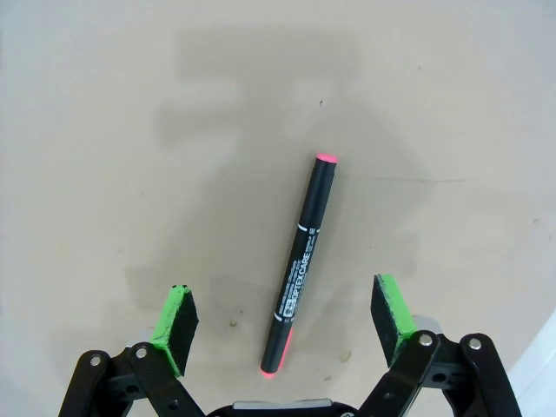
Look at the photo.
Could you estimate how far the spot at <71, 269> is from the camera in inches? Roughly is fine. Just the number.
6

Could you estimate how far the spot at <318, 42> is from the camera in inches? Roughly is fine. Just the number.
5

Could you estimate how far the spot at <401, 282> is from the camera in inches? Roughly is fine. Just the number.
7

